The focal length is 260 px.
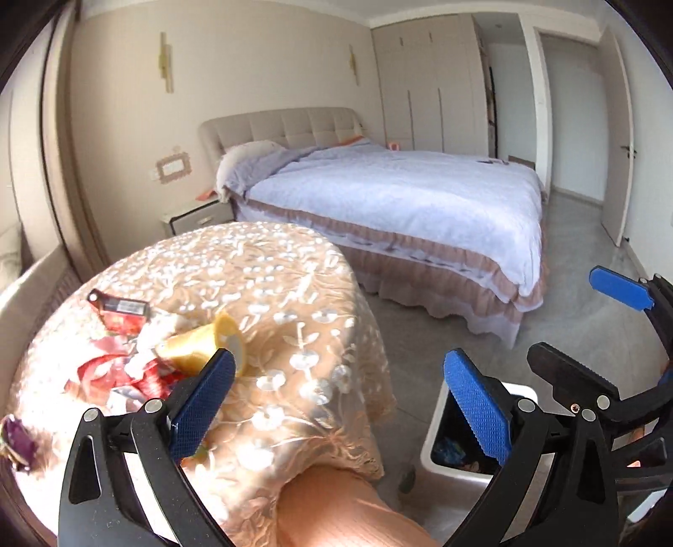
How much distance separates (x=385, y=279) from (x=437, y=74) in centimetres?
297.3

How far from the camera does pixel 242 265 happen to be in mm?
389

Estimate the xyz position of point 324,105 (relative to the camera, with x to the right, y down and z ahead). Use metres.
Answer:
(-0.141, -1.877, 2.306)

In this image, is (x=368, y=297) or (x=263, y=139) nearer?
(x=368, y=297)

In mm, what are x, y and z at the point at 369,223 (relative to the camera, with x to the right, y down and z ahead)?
(119, -218, 950)

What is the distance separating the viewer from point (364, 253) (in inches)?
41.33

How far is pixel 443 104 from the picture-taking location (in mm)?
2423

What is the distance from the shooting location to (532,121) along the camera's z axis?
2.397 meters

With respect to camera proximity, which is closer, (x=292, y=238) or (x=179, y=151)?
(x=292, y=238)

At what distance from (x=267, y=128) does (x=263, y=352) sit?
2.233 meters

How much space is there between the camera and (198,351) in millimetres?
178

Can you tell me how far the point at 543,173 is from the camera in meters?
2.000

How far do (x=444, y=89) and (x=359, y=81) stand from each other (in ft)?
3.471

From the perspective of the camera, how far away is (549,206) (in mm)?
2005

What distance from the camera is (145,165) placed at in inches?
52.97

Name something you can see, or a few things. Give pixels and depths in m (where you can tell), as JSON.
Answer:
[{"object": "red packet", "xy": [120, 314], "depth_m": 0.208}, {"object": "yellow cup", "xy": [202, 349], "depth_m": 0.177}, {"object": "lace-covered round table", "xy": [269, 295]}]

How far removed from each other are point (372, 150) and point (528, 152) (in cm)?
259.8
